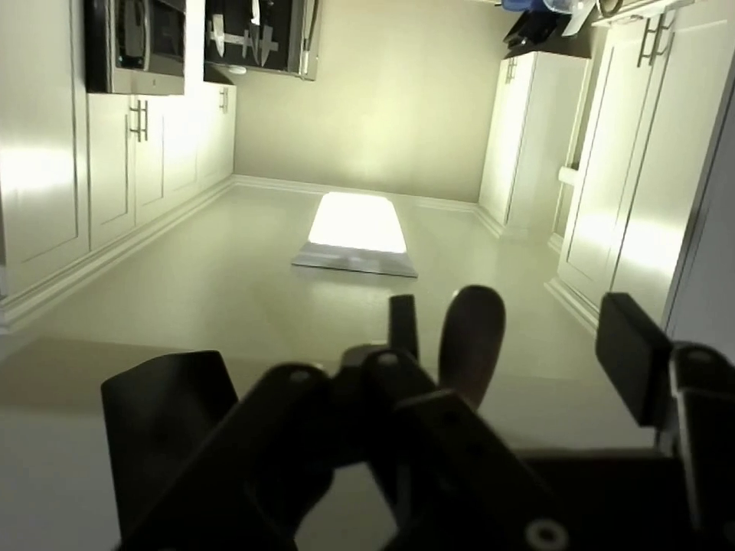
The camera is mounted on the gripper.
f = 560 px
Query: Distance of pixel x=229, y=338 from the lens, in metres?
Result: 1.667 metres
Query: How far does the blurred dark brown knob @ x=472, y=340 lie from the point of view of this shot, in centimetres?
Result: 15.0 centimetres
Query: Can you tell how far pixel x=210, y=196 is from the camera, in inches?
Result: 137.7 inches
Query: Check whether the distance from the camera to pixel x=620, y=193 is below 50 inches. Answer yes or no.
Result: no
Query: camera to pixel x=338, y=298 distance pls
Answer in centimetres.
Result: 215.5 centimetres
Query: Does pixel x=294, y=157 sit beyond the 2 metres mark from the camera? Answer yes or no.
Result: yes
